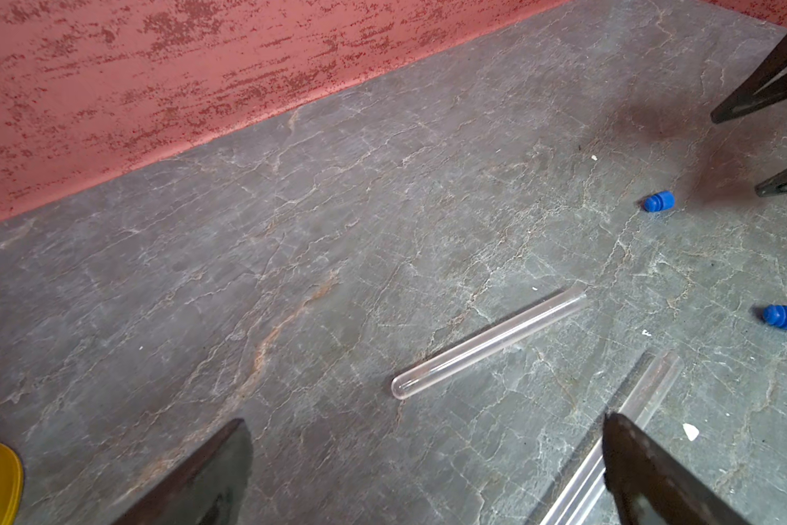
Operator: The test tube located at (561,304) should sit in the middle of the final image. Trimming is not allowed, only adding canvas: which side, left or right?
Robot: right
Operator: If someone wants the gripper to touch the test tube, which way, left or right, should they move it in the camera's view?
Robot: right
